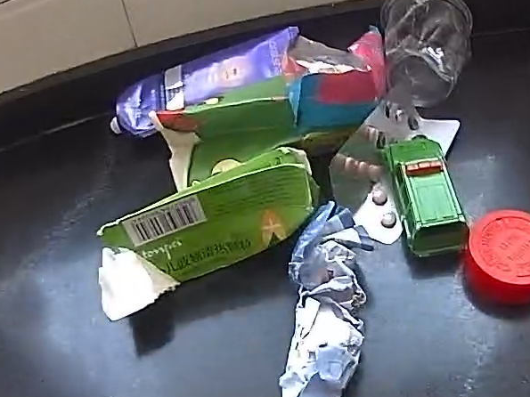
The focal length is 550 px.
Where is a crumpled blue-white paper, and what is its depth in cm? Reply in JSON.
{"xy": [322, 328], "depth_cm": 23.7}
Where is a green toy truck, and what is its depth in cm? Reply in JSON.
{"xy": [426, 198], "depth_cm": 28.6}
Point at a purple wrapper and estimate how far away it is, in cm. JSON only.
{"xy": [214, 80], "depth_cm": 35.3}
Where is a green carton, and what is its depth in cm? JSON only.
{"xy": [214, 225], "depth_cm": 27.7}
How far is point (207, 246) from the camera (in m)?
0.283
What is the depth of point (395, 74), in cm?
34.4
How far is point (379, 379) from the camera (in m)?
0.251
